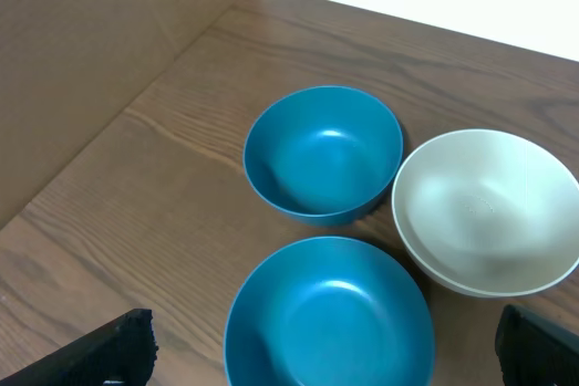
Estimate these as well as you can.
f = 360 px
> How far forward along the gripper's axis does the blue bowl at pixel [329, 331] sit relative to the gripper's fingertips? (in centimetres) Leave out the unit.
18.1
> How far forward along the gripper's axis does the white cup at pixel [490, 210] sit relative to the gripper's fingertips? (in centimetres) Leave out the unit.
27.1
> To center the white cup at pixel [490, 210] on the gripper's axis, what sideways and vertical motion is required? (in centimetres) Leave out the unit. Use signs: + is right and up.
[+18.6, -10.8]
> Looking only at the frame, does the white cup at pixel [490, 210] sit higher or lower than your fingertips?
higher
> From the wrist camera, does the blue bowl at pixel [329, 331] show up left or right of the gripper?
right
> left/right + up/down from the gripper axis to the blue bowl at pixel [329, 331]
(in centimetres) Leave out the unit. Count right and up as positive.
[+1.1, -19.0]
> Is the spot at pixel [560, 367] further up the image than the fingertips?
no
